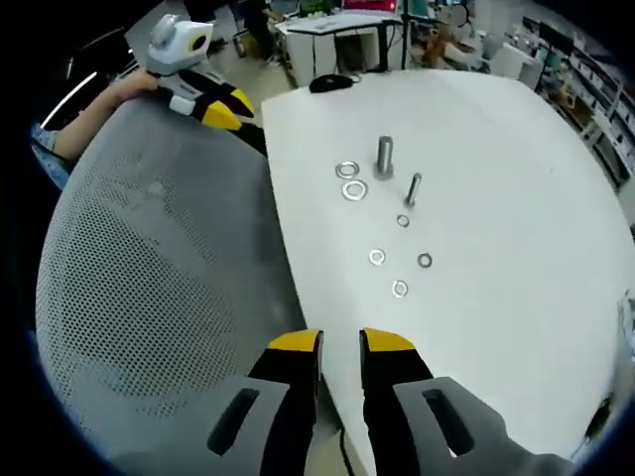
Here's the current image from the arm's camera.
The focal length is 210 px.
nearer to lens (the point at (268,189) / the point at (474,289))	the point at (474,289)
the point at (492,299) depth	8.1 inches
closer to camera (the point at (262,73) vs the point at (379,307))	the point at (379,307)
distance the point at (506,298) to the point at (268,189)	16.2 inches
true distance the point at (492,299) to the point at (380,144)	9.9 inches
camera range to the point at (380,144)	9.6 inches
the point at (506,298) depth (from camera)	8.0 inches
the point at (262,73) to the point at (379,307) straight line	155.5 inches
